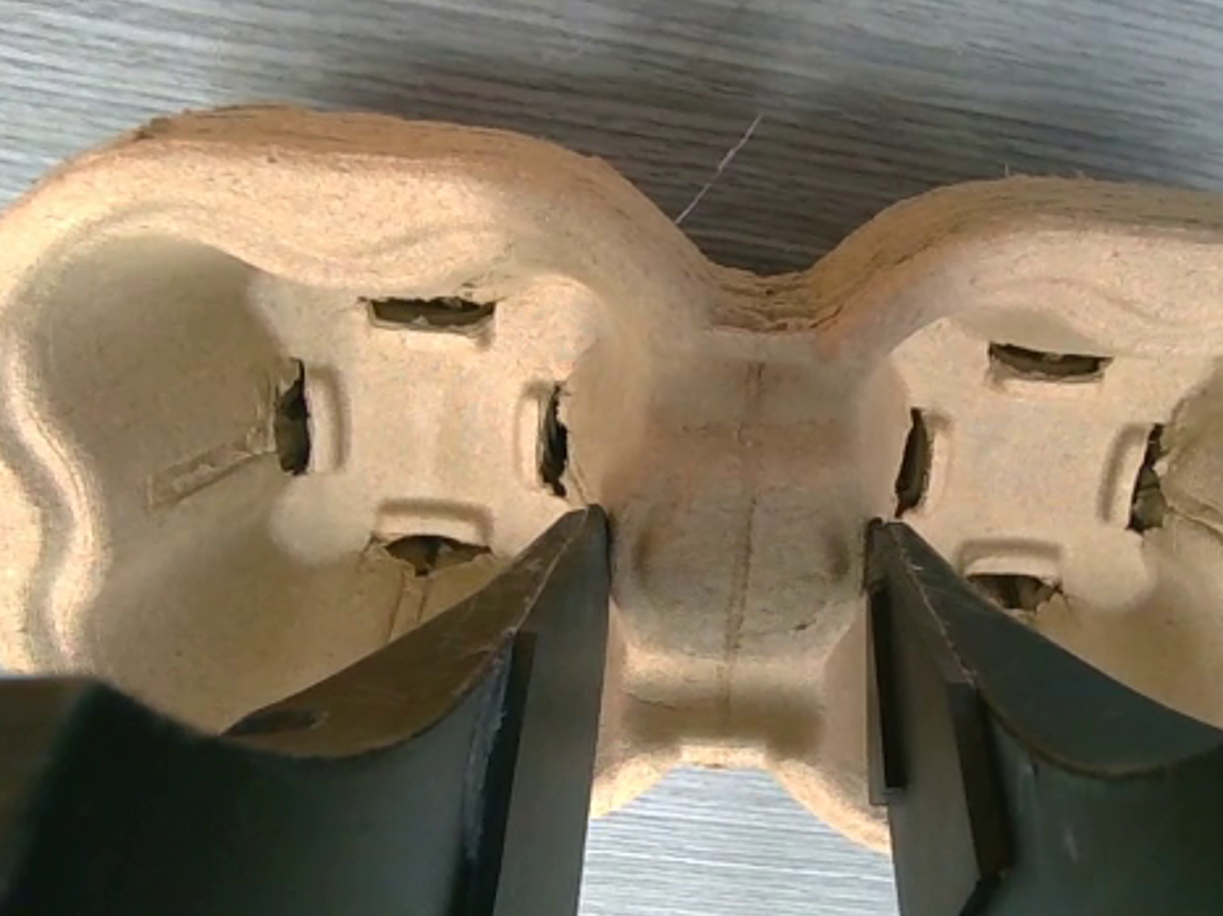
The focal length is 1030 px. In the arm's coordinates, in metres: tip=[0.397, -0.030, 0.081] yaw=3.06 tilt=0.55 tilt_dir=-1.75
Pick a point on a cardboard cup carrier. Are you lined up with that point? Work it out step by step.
Cardboard cup carrier: at (744, 463)
Where the gripper would land: (740, 545)
Error right in the picture ≈ 0.000 m
Error up in the picture ≈ 0.015 m
Picture right, in the arm's axes = (cos(yaw), sin(yaw)) = (cos(3.06), sin(3.06)) = (-0.997, 0.082)
Picture up, in the arm's axes = (-sin(yaw), cos(yaw)) = (-0.082, -0.997)
Move = error right × picture right + error up × picture up = 0.000 × (-0.997, 0.082) + 0.015 × (-0.082, -0.997) = (-0.001, -0.015) m
Target = tip + move = (0.397, -0.030) + (-0.001, -0.015) = (0.396, -0.045) m
Length of the move = √((-0.001)² + (-0.015)²) = 0.015 m
Lined up (within 0.02 m)? 0.015 < 0.02, so yes
